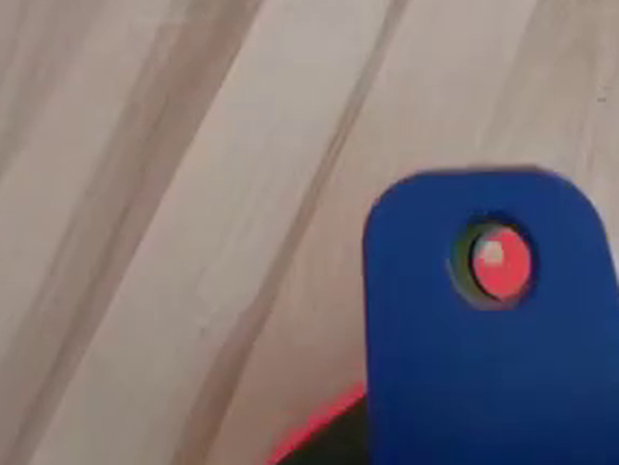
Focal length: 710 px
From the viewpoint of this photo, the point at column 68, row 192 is 0.248 m away.
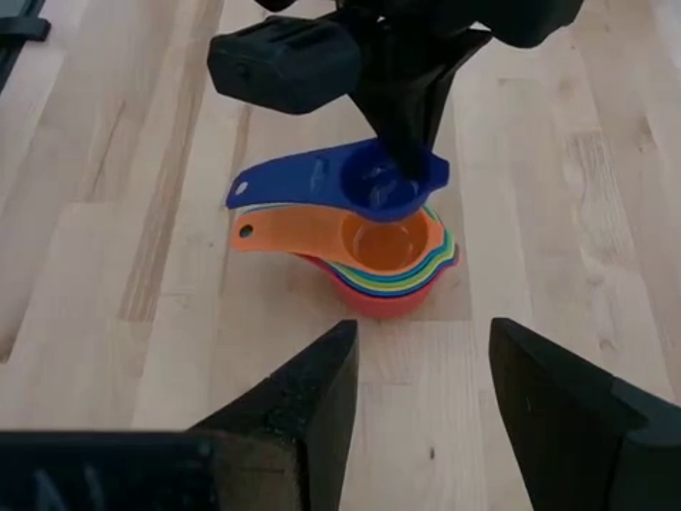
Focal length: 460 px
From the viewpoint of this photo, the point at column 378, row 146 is 0.248 m away.
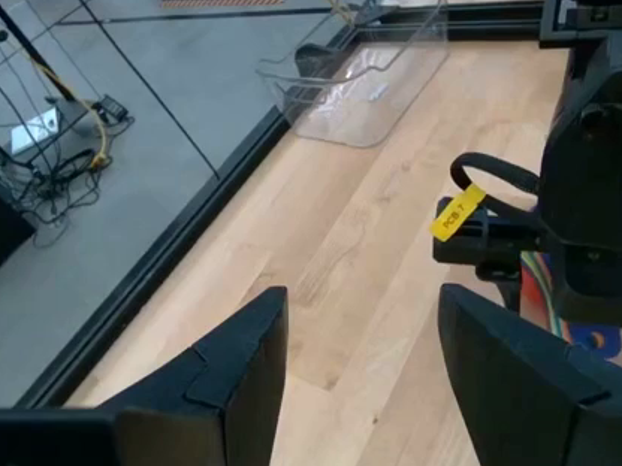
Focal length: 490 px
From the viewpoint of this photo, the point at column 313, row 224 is 0.545 m away.
